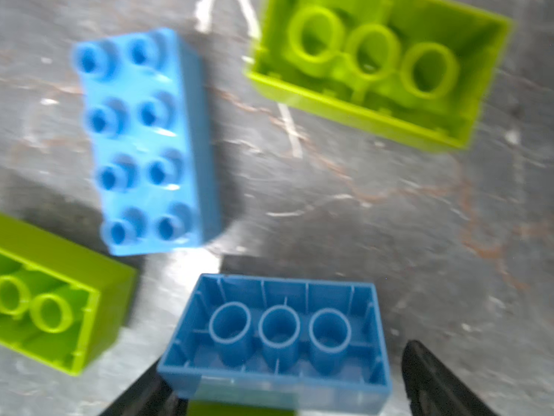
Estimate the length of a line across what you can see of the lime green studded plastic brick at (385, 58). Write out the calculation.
Actual size ≈ 6.3 cm
Edge pixels: (263, 20), (486, 90)
Size in pixels = √((486 − 263)² + (90 − 20)²) = 234 px
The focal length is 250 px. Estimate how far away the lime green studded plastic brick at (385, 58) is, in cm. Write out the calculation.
Depth = focal length × actual size / size in pixels = 250 × 6.3 / 234 = 6.7 cm
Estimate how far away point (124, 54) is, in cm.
7.5
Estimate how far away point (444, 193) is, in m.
0.092
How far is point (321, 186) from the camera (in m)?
0.095
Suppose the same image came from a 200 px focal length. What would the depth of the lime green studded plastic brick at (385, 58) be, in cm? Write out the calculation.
Depth = focal length × actual size / size in pixels = 200 × 6.3 / 234 = 5.4 cm
